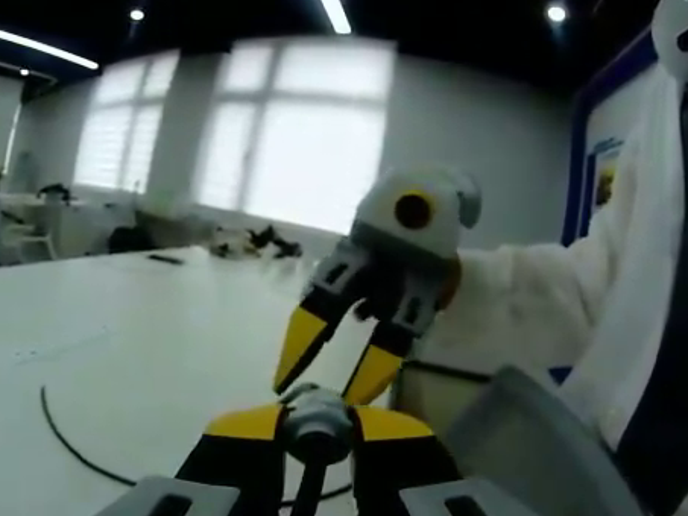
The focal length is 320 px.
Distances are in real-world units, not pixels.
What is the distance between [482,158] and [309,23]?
1938mm

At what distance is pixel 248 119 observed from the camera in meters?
2.554

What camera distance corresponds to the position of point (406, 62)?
7.498ft

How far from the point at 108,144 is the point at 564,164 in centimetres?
461.3

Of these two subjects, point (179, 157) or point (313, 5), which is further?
point (179, 157)

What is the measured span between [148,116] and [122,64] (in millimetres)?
1067

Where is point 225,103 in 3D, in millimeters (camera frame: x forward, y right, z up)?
(2571, -1060, 1428)

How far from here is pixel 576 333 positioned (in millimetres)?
278

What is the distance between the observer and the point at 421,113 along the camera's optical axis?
231.6 centimetres

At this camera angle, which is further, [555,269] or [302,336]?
[555,269]

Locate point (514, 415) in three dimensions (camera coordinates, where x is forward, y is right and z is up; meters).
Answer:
(0.257, 0.170, -0.152)

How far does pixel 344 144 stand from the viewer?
2.453 m

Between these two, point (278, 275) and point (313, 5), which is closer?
point (278, 275)

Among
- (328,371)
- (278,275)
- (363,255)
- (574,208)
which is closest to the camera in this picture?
(363,255)

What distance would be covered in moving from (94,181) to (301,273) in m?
3.135

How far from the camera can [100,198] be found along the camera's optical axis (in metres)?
2.885

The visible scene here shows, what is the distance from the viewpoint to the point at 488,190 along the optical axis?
229.0cm

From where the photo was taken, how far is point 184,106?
263.6 cm

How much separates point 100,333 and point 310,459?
67.1 centimetres

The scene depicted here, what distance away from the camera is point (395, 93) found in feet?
7.653

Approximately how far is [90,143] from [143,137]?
1.016m

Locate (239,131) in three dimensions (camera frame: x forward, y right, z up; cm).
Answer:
(257.9, -90.7, 112.8)

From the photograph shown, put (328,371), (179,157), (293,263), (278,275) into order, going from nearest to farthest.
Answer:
(328,371) < (278,275) < (293,263) < (179,157)
